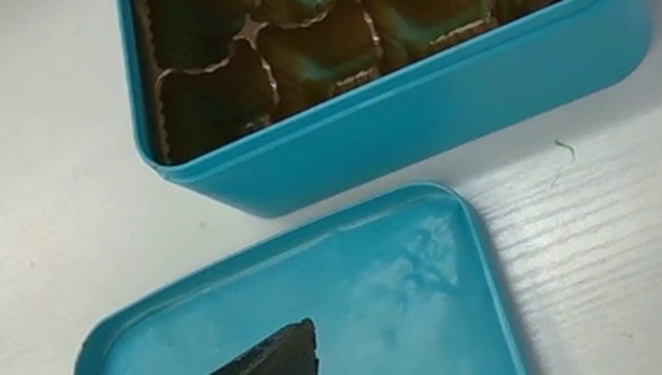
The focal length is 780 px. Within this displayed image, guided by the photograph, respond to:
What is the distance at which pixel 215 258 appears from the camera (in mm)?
342

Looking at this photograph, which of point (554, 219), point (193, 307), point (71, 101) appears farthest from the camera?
point (71, 101)

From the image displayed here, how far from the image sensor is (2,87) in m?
0.438

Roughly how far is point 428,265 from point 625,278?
73mm

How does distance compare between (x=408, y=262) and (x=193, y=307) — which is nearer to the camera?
(x=408, y=262)

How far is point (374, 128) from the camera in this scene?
27.6 centimetres

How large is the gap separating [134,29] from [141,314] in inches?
4.60

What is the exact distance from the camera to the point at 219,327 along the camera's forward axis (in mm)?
328

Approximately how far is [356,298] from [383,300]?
1.2cm

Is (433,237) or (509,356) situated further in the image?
(433,237)

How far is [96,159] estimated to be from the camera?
1.284 ft

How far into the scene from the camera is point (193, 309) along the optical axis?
1.107 feet

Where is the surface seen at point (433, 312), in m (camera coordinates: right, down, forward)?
(0.038, 0.046, 0.283)

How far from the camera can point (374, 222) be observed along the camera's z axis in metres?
0.306

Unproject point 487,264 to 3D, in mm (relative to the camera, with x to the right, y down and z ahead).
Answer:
(56, 27, 274)

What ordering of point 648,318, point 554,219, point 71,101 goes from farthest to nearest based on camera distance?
1. point 71,101
2. point 554,219
3. point 648,318

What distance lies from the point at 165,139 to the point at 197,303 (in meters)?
0.074

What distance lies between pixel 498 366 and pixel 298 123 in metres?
0.108

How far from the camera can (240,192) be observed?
30.3 centimetres

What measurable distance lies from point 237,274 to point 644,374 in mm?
169

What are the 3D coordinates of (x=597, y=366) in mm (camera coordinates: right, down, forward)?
(90, 61, 249)

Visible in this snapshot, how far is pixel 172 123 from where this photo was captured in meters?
0.307
